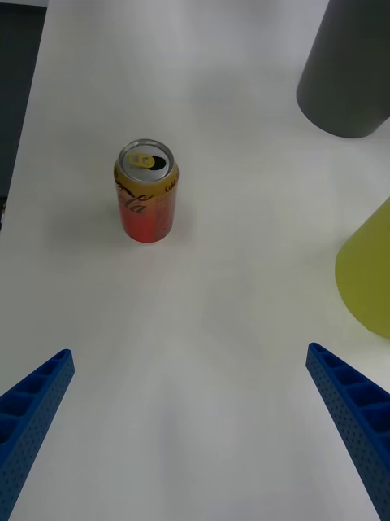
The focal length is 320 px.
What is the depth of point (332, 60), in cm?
44.7
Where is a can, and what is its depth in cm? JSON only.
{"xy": [145, 180], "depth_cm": 29.9}
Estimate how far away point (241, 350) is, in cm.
37.2
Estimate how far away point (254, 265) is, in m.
0.416
